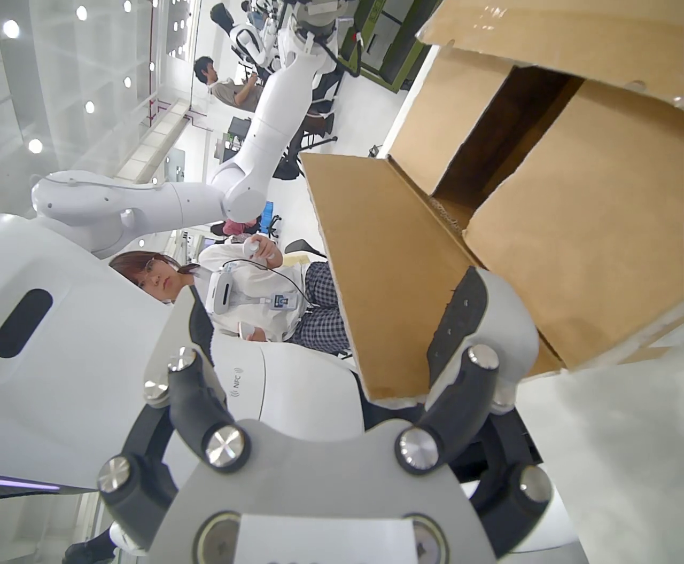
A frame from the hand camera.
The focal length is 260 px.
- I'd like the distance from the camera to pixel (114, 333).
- around 26.5 centimeters
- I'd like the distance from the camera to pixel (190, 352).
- around 8.1 centimeters
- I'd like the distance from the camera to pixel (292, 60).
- around 40.7 centimeters
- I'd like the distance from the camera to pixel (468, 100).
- around 21.4 centimeters
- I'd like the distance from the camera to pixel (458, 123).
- around 22.4 centimeters
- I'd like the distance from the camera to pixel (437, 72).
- around 25.4 centimeters
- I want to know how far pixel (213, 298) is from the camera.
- around 89.7 centimeters
